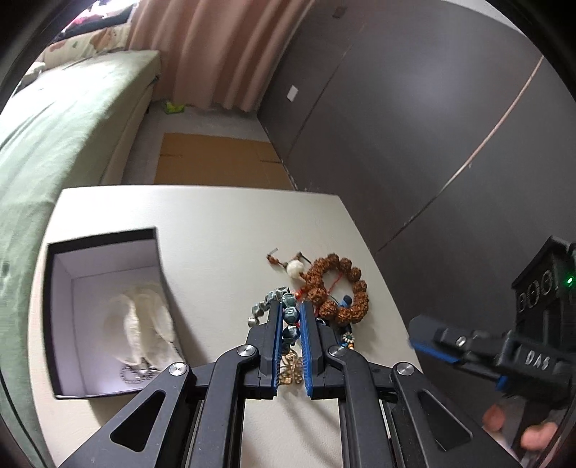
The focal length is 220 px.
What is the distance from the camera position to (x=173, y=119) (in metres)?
1.075

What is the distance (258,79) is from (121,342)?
5.224ft

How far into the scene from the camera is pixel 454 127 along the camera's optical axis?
410 mm

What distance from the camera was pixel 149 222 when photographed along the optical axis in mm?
206

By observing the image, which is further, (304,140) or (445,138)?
(304,140)

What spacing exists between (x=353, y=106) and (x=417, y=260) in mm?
620

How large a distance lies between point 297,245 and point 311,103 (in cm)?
97.6

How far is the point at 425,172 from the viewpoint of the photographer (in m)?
0.519

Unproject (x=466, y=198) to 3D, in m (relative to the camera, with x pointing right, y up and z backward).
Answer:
(0.450, 0.132, -0.424)

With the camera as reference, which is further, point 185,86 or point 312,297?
point 185,86

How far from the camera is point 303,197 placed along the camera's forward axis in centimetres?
33.4

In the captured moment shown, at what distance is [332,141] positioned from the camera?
0.836 m

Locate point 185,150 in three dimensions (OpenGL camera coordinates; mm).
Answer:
(-530, 505, -951)

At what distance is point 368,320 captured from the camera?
24.9 cm

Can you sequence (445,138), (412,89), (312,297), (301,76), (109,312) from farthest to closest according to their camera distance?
1. (301,76)
2. (412,89)
3. (445,138)
4. (312,297)
5. (109,312)

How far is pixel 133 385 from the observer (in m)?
0.115

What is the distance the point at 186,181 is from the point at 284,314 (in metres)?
0.908

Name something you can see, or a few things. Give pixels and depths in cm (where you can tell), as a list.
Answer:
- dark wall (414, 108): 50.0 cm
- white table (216, 230): 23.8 cm
- grey-blue bead bracelet (290, 317)
- open black box (101, 315)
- brown seed-bead bracelet (338, 288)
- green bed (54, 119)
